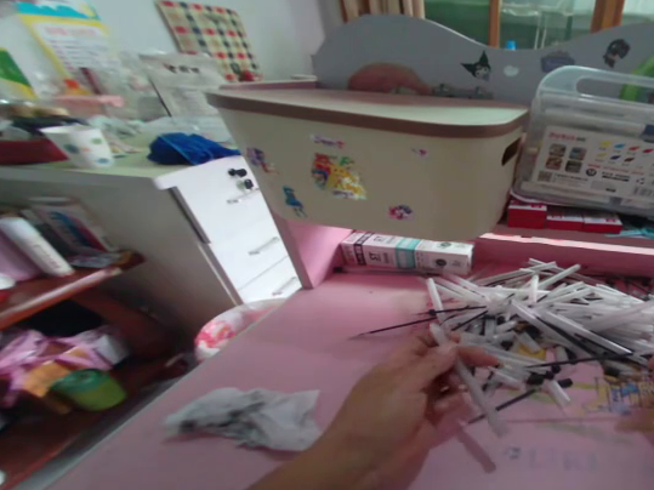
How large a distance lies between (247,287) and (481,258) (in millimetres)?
821

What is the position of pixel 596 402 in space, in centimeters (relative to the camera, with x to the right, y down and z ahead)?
(21.9, 19.1, 27.0)

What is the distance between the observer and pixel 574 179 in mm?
307

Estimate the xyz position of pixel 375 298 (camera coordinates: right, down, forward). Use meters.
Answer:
(0.054, 0.089, 0.500)

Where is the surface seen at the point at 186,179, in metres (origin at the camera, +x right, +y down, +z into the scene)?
(-0.248, -0.172, 0.979)

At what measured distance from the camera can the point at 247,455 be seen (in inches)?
13.13

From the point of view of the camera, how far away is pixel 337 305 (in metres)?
0.503

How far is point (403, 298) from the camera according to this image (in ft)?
1.590

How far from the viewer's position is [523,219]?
0.337 metres

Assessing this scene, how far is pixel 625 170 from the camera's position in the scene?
10.89 inches

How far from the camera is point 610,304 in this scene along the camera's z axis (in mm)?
348

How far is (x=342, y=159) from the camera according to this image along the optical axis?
12.43 inches

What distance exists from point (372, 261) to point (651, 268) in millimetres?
397

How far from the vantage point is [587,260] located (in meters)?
0.434
